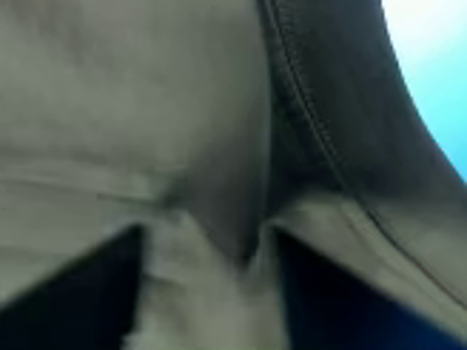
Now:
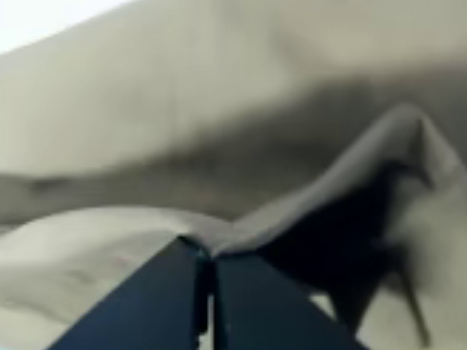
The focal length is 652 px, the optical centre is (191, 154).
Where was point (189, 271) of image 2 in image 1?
on the gripper
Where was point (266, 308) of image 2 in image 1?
on the gripper
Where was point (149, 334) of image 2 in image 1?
on the gripper
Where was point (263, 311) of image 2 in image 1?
on the gripper
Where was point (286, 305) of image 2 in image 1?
on the gripper
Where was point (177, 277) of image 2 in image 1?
on the gripper
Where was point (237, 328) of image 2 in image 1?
on the gripper
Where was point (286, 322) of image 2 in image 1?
on the gripper
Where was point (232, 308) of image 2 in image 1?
on the gripper
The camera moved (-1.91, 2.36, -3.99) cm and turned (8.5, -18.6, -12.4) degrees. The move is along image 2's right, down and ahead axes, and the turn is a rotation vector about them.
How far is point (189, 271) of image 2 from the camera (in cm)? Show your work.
In image 1: it moves with the camera, so can't triangulate
Depth ≈ 13.4 cm
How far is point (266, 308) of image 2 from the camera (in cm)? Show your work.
In image 1: it moves with the camera, so can't triangulate
Depth ≈ 11.6 cm
